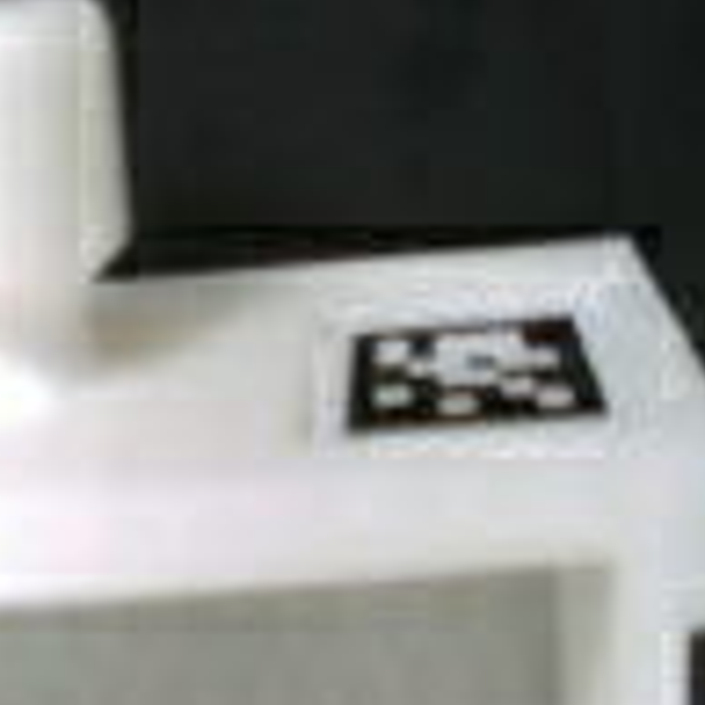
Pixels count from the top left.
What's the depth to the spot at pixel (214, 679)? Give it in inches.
5.0 in
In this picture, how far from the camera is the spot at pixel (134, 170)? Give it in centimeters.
12.2 cm
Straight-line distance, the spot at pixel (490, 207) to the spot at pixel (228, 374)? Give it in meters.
0.037 m
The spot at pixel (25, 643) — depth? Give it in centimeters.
12.7 cm
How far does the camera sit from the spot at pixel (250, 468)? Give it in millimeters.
79 mm
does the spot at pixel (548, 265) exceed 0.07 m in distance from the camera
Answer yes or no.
yes
